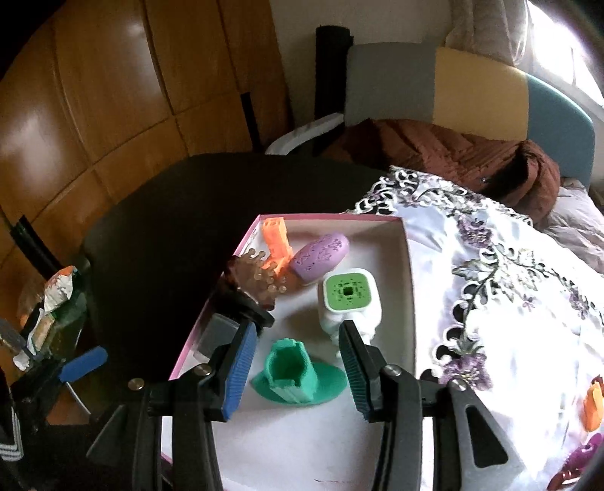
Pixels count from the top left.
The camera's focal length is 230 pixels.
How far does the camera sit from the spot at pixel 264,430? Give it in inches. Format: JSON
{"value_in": 5.8}
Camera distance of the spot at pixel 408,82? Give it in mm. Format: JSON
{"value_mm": 570}
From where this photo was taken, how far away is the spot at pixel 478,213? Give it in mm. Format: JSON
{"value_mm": 276}
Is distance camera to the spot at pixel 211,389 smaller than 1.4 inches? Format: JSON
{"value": false}
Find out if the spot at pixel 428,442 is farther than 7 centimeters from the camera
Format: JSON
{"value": true}
